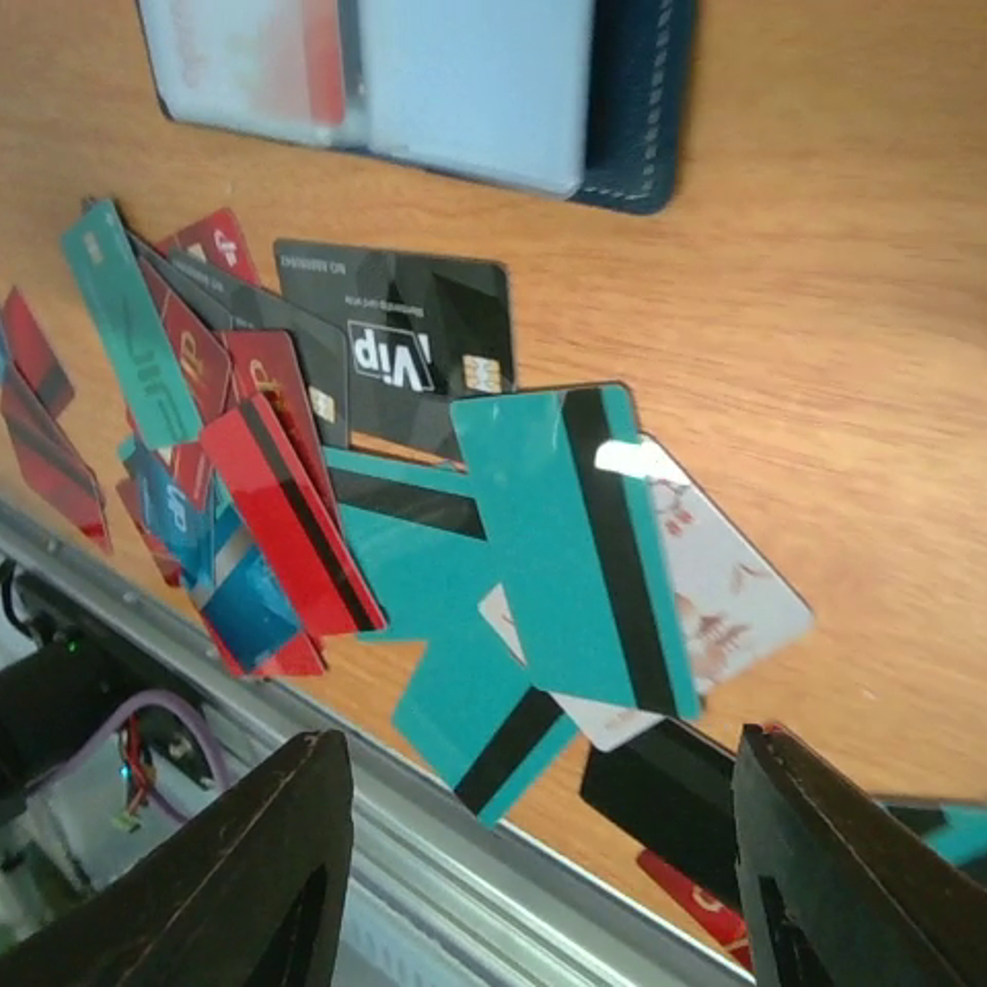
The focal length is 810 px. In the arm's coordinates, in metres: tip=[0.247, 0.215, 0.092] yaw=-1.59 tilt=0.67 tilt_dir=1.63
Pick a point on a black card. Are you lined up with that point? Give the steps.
Black card: at (426, 319)
Where the gripper would land if lowered straight down: (821, 497)
Offset right in the picture: about -0.102 m
Offset up in the picture: about 0.017 m
Picture right, in the arm's axes = (cos(yaw), sin(yaw)) = (cos(-1.59), sin(-1.59)) = (-0.019, -1.000)
Picture up, in the arm's axes = (-sin(yaw), cos(yaw)) = (1.000, -0.019)
Move = offset right * picture right + offset up * picture up = -0.102 * (-0.019, -1.000) + 0.017 * (1.000, -0.019) = (0.019, 0.102) m
New position = tip + move = (0.247, 0.215) + (0.019, 0.102) = (0.266, 0.317) m
Length of the move = sqrt(0.019^2 + 0.102^2) = 0.104 m
Lined up (within 0.02 m)? 0.104 >= 0.02, so no
